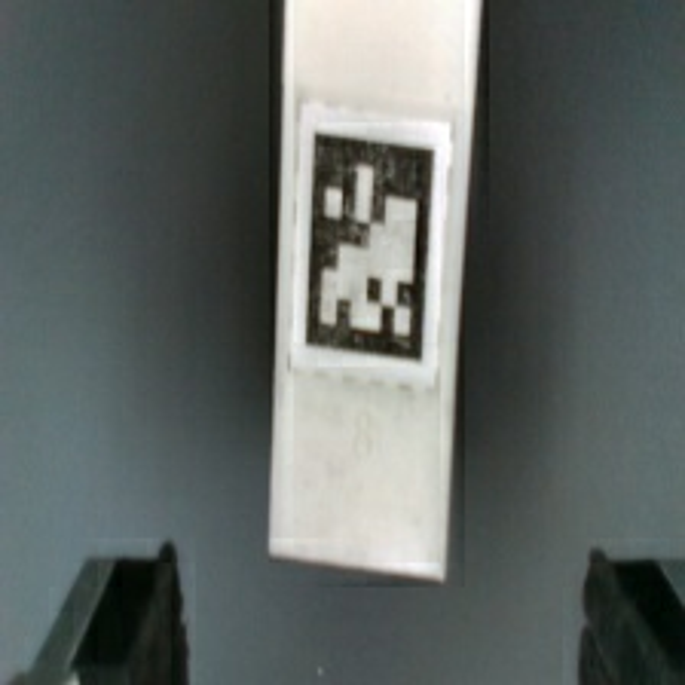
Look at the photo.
Distance, pixel (319,659) to pixel (224,365)?
A: 1.3 inches
B: 1.8 inches
Answer: B
Tell me the distance from the viewpoint to pixel (105,120).
A: 2.3 inches
B: 4.2 inches
C: 7.6 inches
Answer: B
Calculate the distance from pixel (105,120) to pixel (285,466).
A: 1.3 inches
B: 4.7 inches
C: 2.5 inches
D: 9.1 inches
Answer: C
